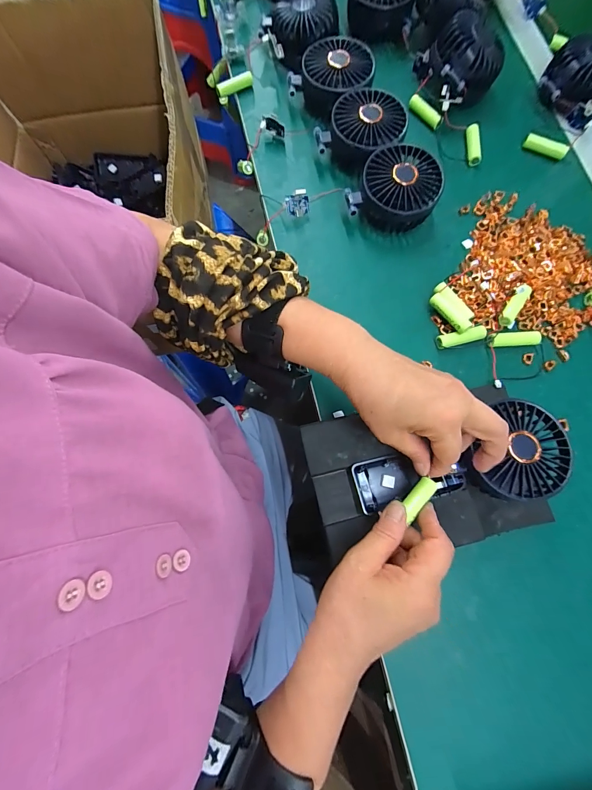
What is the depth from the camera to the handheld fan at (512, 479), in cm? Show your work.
Opposite edges: (353, 482), (568, 440)
True span across the line of sight ≈ 19.3 cm
Span in the image = √((568 - 353)² + (482 - 440)²) = 219 px
Focal length ≈ 330 px
Depth = focal length · true span / span in the image = 330 · 19.3 / 219 = 29.1 cm
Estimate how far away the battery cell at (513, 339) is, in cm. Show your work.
Opposite edges: (490, 340), (542, 338)
True span across the line of sight ≈ 5.5 cm
Span in the image = √((542 - 490)² + (340 - 338)²) = 52 px
Depth = focal length · true span / span in the image = 330 · 5.5 / 52 = 34.9 cm
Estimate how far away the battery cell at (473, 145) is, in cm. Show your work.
Opposite edges: (471, 124), (474, 166)
True span across the line of sight ≈ 5.3 cm
Span in the image = √((474 - 471)² + (166 - 124)²) = 42 px
Depth = focal length · true span / span in the image = 330 · 5.3 / 42 = 41.6 cm
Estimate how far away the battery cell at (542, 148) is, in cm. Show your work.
Opposite edges: (524, 140), (566, 154)
True span across the line of sight ≈ 5.5 cm
Span in the image = √((566 - 524)² + (154 - 140)²) = 44 px
Depth = focal length · true span / span in the image = 330 · 5.5 / 44 = 41.2 cm
